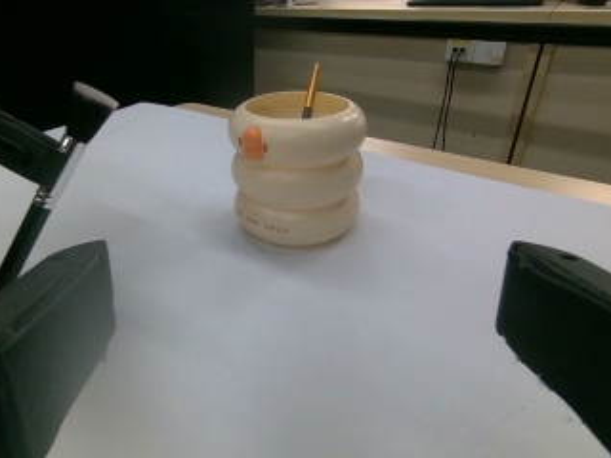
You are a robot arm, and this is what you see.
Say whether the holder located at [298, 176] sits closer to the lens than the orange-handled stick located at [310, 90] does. yes
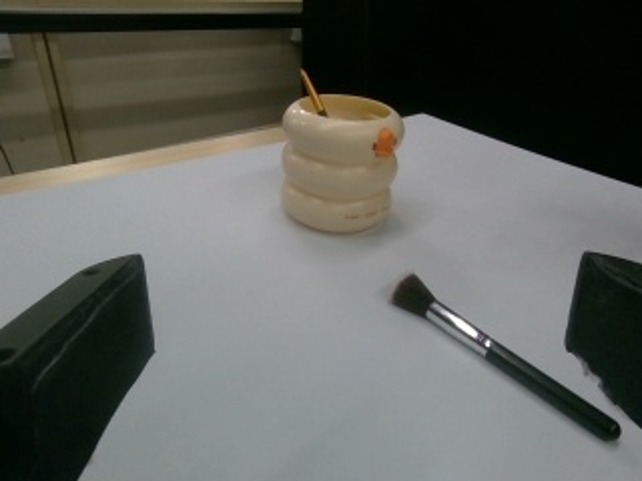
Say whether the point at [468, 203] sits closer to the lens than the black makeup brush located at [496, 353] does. no
